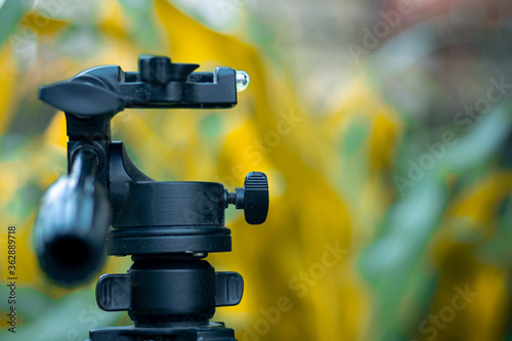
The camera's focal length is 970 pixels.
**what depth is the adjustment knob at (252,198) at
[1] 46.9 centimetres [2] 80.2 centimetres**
1

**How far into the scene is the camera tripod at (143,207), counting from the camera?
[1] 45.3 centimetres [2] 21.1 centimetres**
1

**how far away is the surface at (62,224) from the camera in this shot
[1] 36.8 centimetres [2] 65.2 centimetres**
1

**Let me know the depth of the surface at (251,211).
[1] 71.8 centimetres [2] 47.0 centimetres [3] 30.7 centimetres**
2

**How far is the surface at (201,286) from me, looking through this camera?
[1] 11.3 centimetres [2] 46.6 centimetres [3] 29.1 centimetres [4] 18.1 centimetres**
2

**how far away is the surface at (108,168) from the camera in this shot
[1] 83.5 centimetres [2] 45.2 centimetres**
2

